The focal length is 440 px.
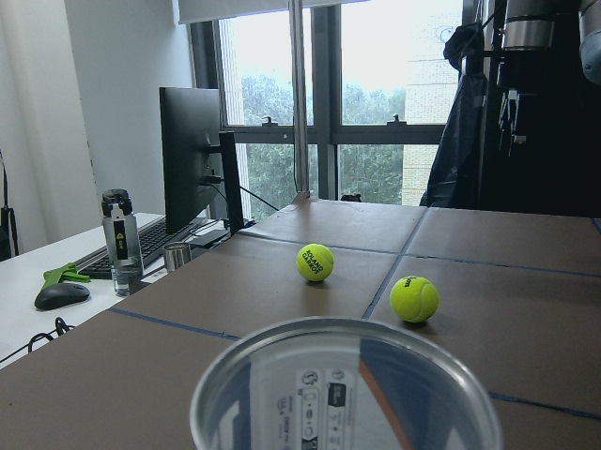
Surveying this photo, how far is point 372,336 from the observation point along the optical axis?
152 millimetres

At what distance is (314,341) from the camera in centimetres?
15.1

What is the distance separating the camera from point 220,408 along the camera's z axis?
132 mm

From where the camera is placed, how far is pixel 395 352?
14.8cm

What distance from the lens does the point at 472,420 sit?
12.6 centimetres

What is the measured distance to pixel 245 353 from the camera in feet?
0.483
